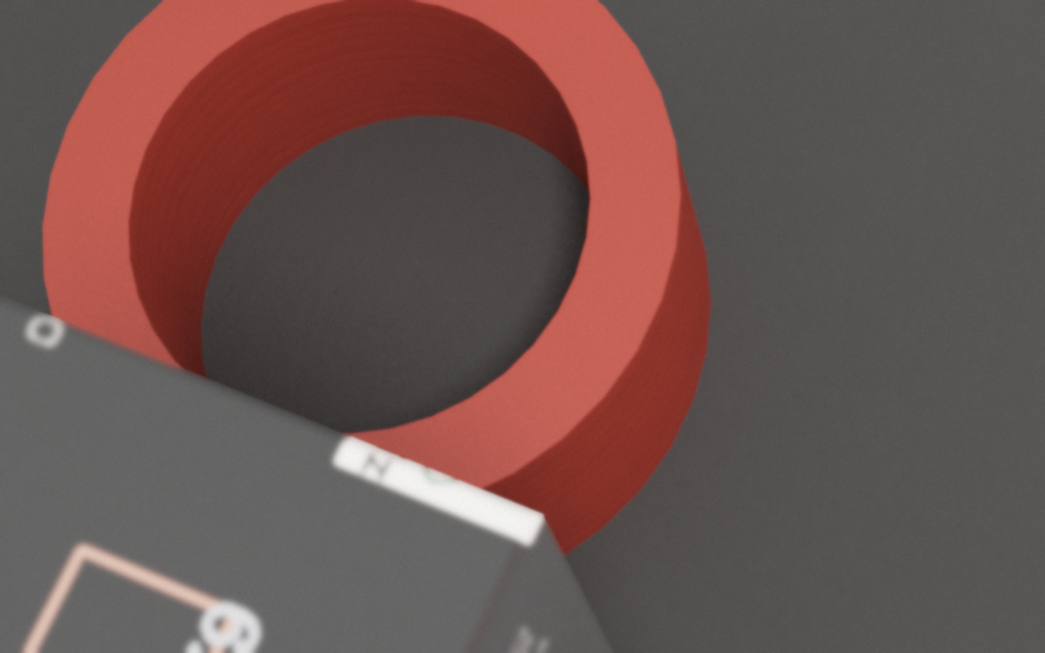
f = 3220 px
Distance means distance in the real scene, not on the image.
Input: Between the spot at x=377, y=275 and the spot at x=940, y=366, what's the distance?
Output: Straight line: 10.0 cm.
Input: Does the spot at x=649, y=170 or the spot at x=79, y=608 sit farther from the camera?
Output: Looks like the spot at x=649, y=170.
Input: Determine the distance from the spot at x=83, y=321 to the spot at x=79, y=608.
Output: approx 27.0 cm
